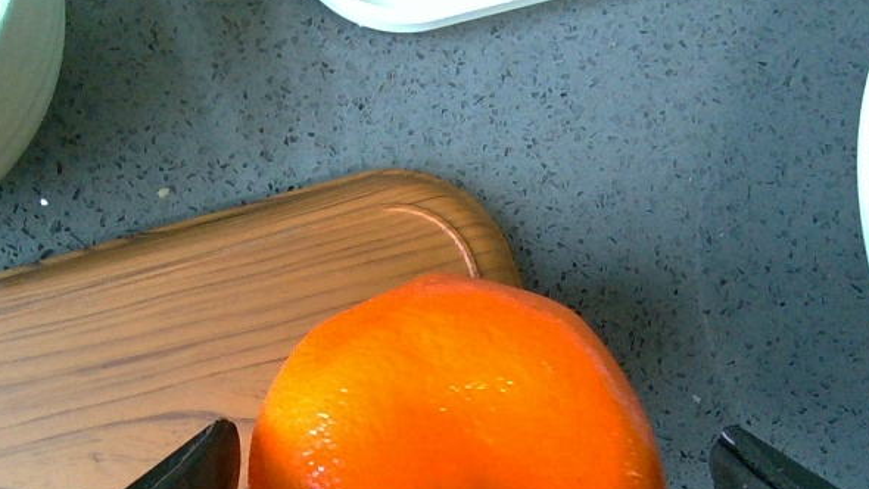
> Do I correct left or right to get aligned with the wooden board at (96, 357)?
Left, no doubt.
